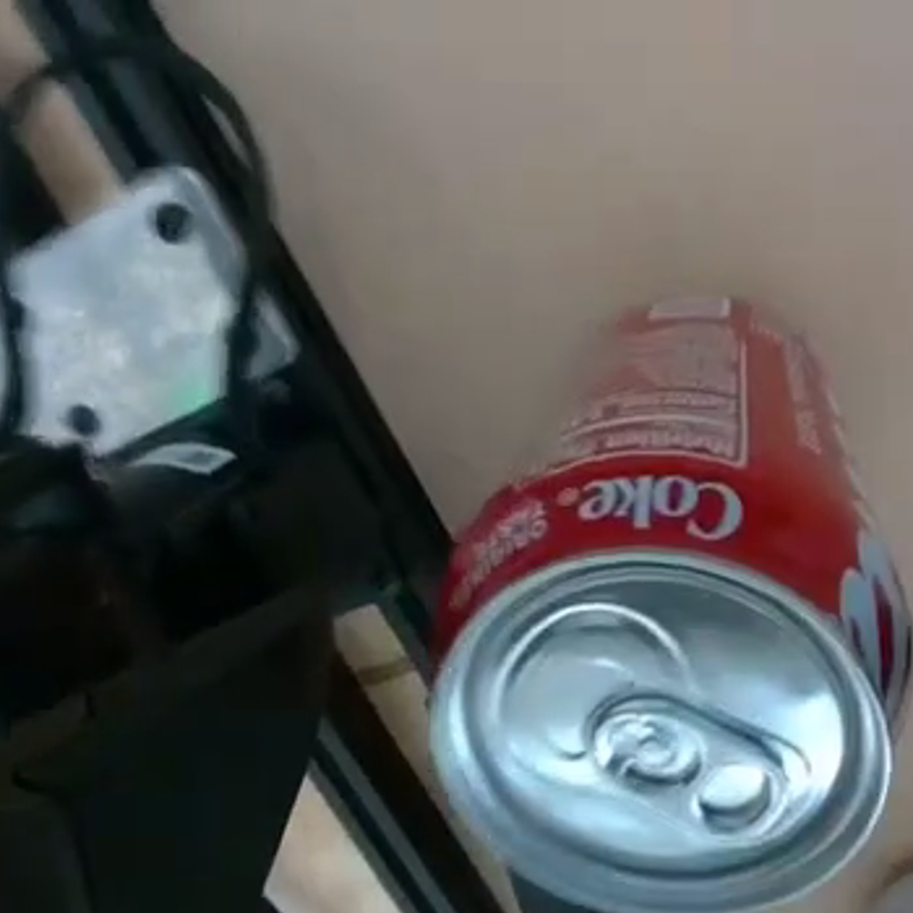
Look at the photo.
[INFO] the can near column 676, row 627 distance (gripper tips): 0.8 cm.
